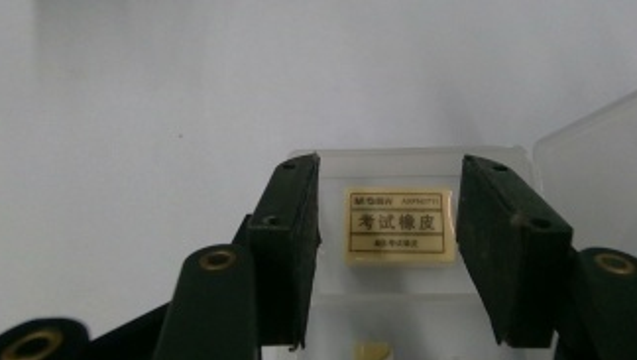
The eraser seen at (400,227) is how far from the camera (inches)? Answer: 5
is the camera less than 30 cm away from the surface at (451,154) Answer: yes
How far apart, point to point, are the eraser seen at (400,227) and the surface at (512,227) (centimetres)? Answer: 5
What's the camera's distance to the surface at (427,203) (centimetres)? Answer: 11
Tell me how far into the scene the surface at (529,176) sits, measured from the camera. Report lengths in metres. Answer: 0.14
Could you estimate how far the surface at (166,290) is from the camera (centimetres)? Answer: 14
